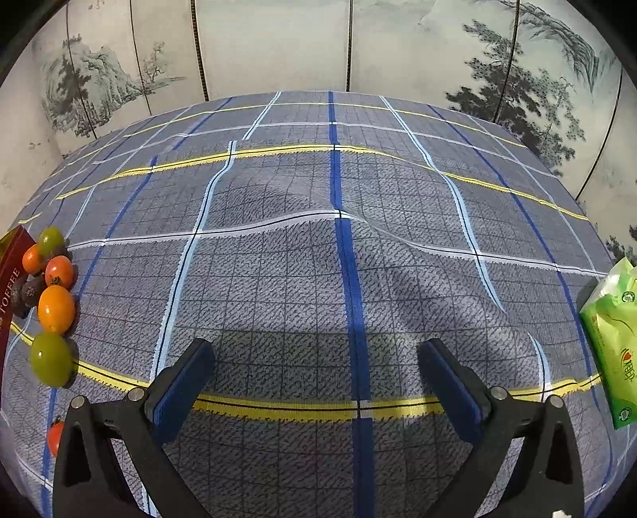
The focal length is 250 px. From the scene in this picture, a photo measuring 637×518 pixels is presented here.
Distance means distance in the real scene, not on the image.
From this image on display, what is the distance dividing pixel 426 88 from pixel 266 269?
0.792m

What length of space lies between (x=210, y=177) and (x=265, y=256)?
0.389 ft

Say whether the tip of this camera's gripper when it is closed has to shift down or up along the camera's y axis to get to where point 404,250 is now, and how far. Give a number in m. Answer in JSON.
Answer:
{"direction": "up", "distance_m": 0.048}

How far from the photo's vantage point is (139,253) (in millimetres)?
150

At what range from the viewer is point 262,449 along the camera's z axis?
0.084 meters

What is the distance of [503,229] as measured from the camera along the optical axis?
6.46 inches

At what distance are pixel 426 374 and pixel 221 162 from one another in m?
0.246

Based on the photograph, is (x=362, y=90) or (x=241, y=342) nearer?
(x=241, y=342)

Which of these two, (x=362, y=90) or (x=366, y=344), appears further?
(x=362, y=90)

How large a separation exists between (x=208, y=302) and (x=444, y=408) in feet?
0.421

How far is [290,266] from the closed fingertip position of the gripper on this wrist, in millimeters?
44

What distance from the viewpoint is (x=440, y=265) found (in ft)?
0.392

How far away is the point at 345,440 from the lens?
0.086 m

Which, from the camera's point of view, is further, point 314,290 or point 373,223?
point 373,223

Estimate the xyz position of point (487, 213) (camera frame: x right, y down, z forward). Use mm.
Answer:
(149, -50, 173)

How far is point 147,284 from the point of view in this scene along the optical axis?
13.4 cm

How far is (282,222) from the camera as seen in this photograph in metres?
0.158

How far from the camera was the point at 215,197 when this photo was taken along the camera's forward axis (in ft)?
0.599

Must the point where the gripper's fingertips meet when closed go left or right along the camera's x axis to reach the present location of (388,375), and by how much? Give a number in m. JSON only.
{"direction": "right", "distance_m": 0.032}

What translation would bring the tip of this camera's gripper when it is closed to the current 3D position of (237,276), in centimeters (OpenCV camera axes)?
(-4.8, -3.3, 0.9)

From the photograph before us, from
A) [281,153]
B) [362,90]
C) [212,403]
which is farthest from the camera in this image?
[362,90]

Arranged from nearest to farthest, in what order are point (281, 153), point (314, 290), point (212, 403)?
point (212, 403) → point (314, 290) → point (281, 153)

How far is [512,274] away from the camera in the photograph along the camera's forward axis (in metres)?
0.139

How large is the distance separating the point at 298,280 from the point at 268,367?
51mm

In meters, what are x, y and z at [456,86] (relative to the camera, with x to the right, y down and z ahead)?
(0.429, -0.567, 0.499)

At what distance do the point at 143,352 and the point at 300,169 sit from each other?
0.608ft

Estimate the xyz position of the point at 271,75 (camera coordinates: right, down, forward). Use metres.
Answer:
(-0.150, -0.639, 0.606)
